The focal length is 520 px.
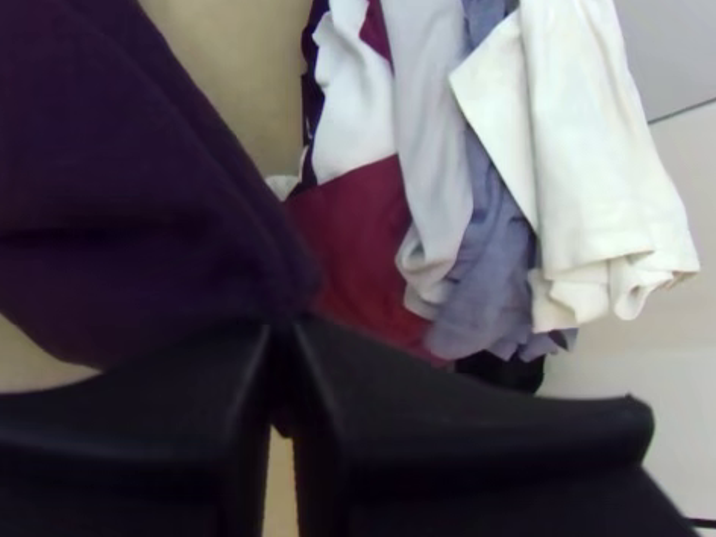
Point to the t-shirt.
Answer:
(75, 158)

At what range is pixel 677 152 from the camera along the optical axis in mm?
717

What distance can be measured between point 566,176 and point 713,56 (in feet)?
1.845

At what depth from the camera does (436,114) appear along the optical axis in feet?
0.941

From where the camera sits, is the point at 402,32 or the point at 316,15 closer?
the point at 402,32

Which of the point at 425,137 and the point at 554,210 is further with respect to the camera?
the point at 425,137

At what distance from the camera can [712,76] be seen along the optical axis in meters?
0.586

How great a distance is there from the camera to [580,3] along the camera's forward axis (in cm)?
26.8

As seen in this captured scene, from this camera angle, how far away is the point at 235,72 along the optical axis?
1.179 ft

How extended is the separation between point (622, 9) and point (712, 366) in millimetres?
1143

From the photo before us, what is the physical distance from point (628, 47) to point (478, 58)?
1.630ft

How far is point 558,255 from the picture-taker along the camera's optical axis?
0.787 ft

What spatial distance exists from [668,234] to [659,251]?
0.063 feet

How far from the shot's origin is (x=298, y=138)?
391 mm

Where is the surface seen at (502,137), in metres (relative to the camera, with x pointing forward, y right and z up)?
(0.267, 0.079, 0.068)

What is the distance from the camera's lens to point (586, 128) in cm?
24.1

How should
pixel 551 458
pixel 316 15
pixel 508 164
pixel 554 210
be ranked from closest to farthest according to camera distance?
pixel 551 458 → pixel 554 210 → pixel 508 164 → pixel 316 15

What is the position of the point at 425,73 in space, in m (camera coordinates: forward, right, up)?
(0.288, 0.042, 0.112)
